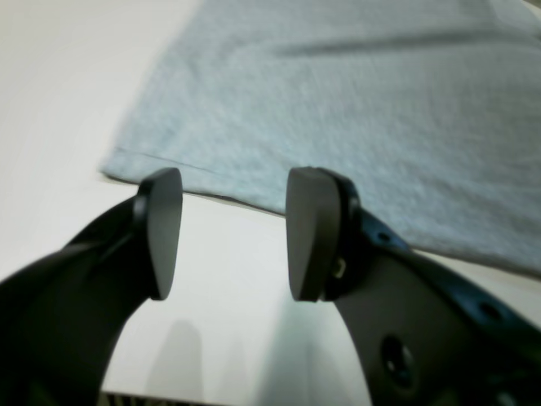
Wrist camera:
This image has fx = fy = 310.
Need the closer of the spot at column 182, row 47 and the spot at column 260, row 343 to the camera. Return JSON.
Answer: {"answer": "spot at column 260, row 343"}
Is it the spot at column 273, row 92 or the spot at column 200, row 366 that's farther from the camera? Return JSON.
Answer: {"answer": "spot at column 273, row 92"}
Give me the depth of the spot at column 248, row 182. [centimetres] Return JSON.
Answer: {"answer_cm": 23.7}
